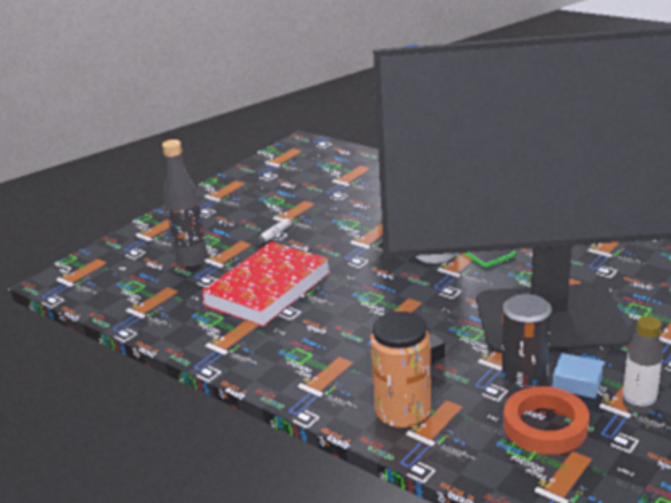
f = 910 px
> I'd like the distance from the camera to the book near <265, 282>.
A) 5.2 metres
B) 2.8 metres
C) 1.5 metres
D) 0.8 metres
C)
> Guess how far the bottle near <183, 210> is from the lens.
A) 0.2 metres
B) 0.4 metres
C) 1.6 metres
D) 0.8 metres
C)
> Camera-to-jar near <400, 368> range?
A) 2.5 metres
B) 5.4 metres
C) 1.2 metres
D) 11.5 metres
C)
